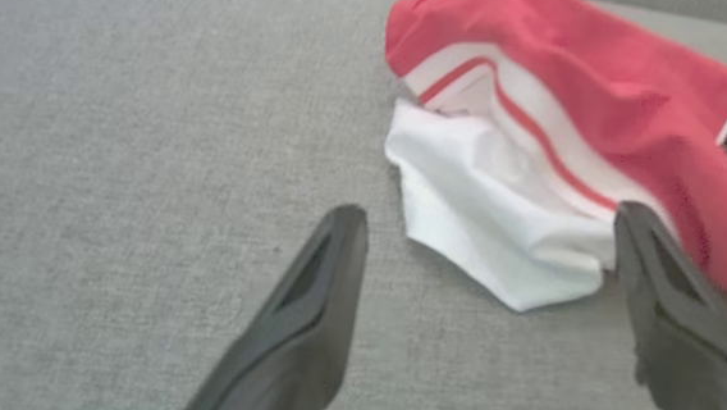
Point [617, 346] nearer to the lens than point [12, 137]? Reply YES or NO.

YES

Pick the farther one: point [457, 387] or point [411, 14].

point [411, 14]

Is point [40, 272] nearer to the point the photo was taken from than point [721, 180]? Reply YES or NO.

NO

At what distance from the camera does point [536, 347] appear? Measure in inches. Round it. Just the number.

7

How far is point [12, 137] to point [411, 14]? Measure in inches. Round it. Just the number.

5

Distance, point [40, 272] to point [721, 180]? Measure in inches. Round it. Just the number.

7

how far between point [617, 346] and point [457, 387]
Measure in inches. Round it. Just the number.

2

